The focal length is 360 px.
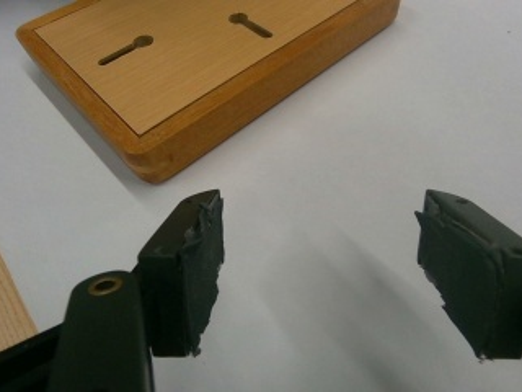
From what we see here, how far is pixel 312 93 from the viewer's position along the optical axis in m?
0.175

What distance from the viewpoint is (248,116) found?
16.2 cm

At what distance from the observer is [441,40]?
189mm

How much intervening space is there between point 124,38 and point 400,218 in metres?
0.153

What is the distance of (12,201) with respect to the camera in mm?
157

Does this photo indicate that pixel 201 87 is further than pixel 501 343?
Yes

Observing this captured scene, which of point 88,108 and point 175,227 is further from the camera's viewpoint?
point 88,108

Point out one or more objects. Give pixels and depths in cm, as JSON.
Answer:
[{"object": "board", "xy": [216, 74], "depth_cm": 15.6}]

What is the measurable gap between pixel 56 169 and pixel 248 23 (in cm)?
11.2

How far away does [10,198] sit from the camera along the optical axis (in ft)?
0.518

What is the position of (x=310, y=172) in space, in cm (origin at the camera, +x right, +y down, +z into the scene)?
(2.1, -1.0, 14.9)

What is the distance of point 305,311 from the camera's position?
11.9 cm

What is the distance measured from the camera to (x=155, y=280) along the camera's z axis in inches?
2.74

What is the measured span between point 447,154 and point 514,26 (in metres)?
0.111

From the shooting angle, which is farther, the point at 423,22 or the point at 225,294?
the point at 423,22

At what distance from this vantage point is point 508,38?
185mm

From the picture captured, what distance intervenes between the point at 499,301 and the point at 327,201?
0.269 feet

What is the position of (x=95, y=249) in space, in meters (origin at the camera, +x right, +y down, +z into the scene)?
(-0.063, 0.020, 0.141)
